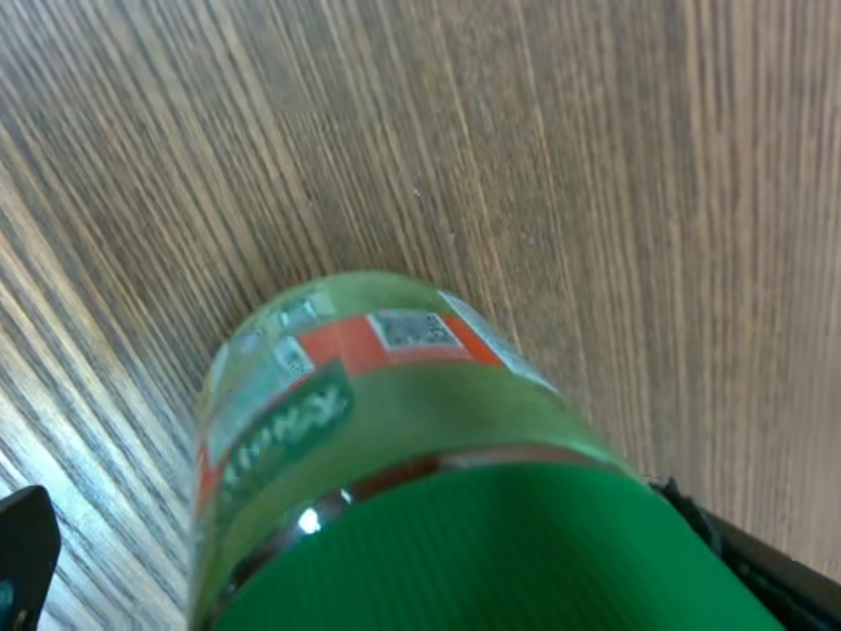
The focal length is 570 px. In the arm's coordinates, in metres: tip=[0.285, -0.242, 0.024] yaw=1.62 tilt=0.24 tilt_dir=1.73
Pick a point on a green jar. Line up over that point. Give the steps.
Green jar: pixel (379, 437)
Where the gripper would land: (302, 402)
Offset right in the picture ≈ 0.000 m
Offset up in the picture ≈ 0.033 m (measured parallel to the ground, though from here the point appears below the landing spot)
Picture right, in the arm's axes = (cos(yaw), sin(yaw)) = (cos(1.62), sin(1.62)) = (-0.049, 0.999)
Picture up, in the arm's axes = (-sin(yaw), cos(yaw)) = (-0.999, -0.049)
Move = offset right * picture right + offset up * picture up = 0.000 * (-0.049, 0.999) + 0.033 * (-0.999, -0.049) = (-0.033, -0.002) m
Goal = tip + move = (0.285, -0.242) + (-0.033, -0.002) = (0.252, -0.244) m
Length of the move = sqrt((-0.033)^2 + (-0.002)^2) = 0.033 m
Already lined up (within 0.02 m)? 0.033 >= 0.02, so no
